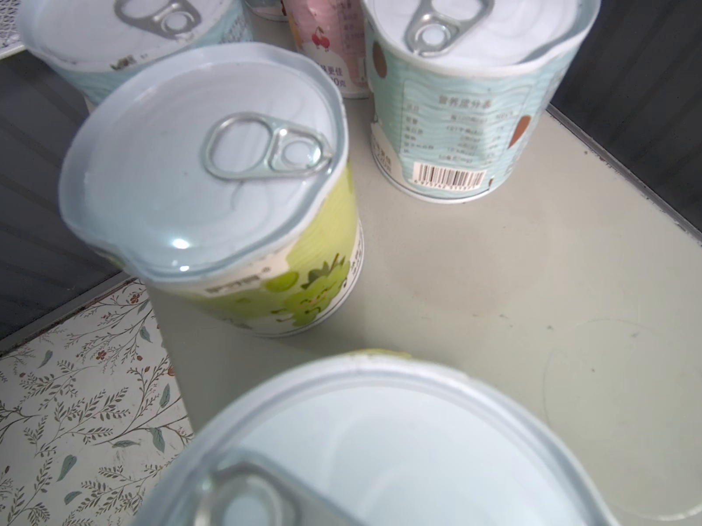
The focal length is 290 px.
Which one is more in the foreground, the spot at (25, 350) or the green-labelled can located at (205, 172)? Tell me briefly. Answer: Pretty sure it's the green-labelled can located at (205, 172).
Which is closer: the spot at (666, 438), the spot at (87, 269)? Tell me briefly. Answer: Looks like the spot at (666, 438).
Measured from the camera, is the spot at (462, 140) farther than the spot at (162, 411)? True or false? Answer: false
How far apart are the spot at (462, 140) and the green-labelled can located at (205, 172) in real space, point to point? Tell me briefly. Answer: I'd say 0.085 m.
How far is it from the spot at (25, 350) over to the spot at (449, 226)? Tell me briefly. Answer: Roughly 0.719 m in a straight line.
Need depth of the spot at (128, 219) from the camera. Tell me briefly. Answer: 0.077 m, roughly.
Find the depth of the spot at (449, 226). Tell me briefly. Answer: 0.135 m from the camera.
